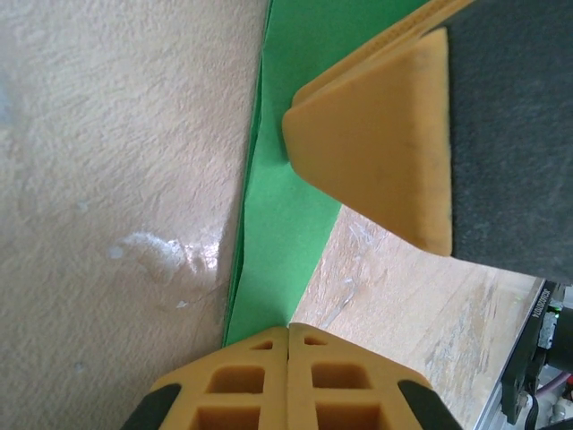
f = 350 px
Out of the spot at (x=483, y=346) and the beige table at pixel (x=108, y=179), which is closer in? beige table at pixel (x=108, y=179)
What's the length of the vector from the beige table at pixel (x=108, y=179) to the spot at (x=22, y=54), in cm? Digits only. 2.1
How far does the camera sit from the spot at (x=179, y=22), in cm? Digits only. 6.4
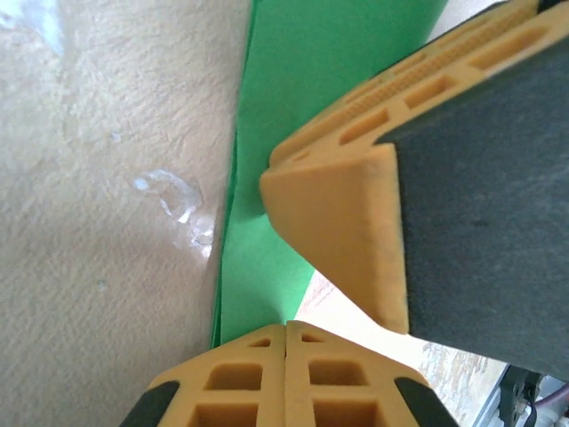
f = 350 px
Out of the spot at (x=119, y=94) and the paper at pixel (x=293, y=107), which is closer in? spot at (x=119, y=94)
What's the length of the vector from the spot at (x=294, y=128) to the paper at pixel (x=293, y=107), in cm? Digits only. 0.5
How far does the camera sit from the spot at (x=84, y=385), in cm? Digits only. 6.9
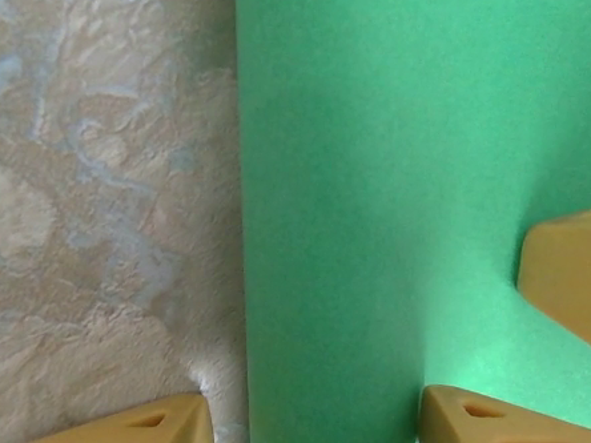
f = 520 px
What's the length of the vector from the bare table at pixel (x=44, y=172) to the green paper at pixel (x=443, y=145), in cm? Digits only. 5.9
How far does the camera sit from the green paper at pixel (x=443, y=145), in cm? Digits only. 8.4
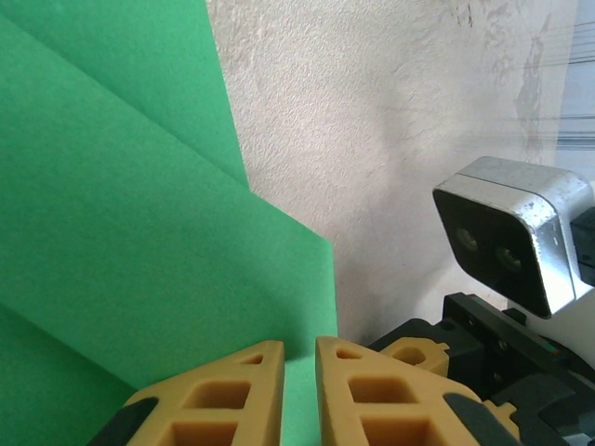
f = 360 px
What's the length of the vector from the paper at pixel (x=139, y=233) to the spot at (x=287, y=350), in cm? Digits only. 5.0
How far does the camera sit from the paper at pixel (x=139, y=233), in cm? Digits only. 6.5
